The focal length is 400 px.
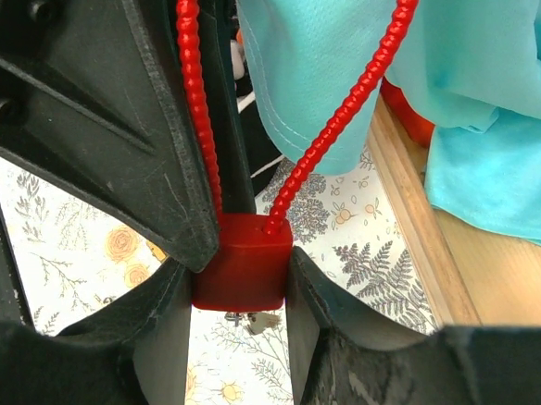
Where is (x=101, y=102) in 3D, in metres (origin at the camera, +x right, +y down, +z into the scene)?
(-0.046, -0.027, 0.105)

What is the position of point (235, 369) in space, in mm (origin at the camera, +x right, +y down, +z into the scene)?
(-31, 148, 352)

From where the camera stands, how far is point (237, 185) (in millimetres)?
142

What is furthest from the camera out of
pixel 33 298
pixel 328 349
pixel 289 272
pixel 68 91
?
pixel 33 298

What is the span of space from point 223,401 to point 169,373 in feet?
0.94

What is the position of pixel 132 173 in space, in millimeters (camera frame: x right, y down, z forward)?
(-39, -8, 109)

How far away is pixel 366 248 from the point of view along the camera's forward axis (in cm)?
38.0

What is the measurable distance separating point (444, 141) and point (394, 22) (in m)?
0.29

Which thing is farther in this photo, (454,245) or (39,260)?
(39,260)

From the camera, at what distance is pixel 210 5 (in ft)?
0.43

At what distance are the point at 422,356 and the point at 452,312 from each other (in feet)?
0.98

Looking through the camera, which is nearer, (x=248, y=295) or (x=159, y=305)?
(x=159, y=305)

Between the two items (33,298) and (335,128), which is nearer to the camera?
(335,128)

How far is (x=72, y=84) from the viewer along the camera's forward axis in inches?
4.14

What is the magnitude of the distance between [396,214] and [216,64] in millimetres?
286

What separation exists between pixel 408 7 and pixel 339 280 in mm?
293

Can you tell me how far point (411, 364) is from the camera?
4.4 cm

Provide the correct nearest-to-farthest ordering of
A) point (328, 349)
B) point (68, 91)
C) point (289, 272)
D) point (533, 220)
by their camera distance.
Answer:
point (328, 349), point (68, 91), point (289, 272), point (533, 220)

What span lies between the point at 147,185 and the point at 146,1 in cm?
4.6

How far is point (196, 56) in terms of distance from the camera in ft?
0.35

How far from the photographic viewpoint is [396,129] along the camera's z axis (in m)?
0.37

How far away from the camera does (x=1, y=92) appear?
10.4 cm

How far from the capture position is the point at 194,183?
105 millimetres
